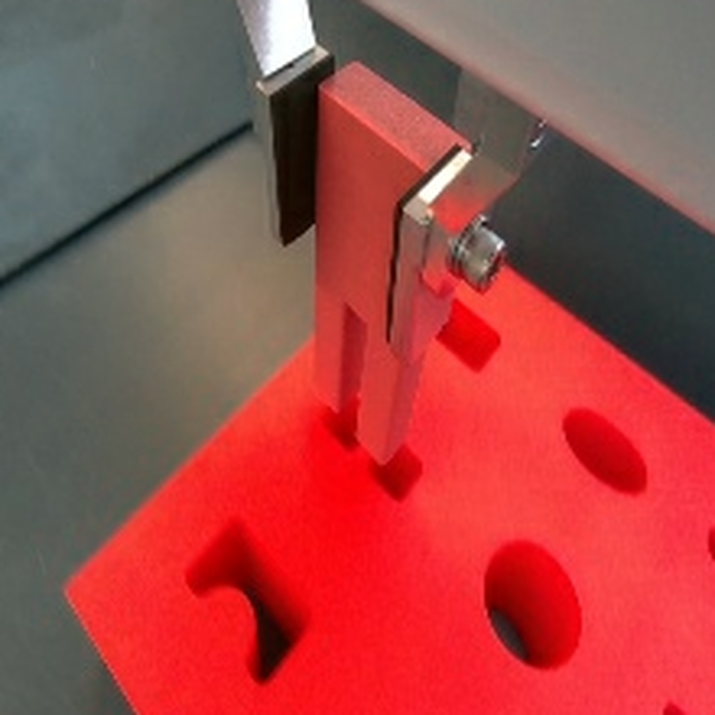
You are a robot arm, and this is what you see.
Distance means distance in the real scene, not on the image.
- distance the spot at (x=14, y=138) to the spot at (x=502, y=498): 32 cm.
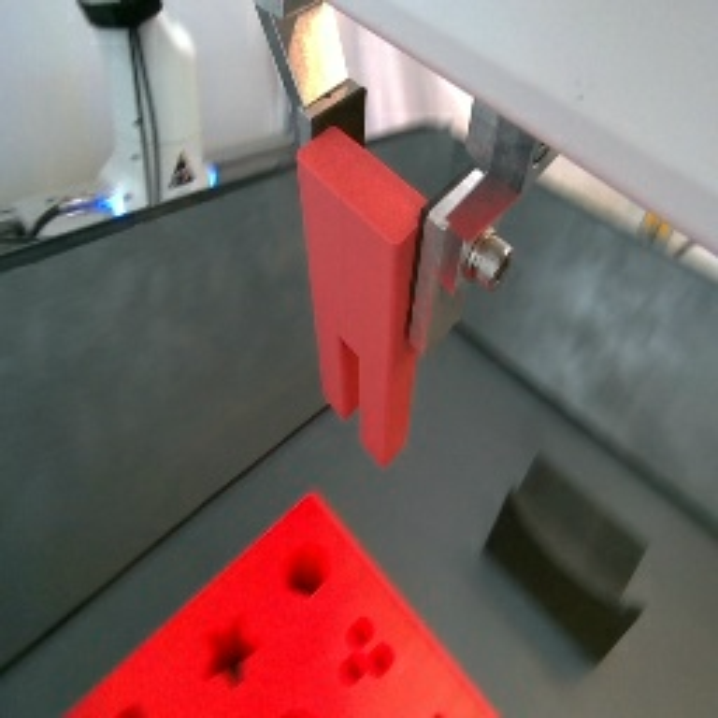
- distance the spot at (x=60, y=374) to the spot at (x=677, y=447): 65 cm.
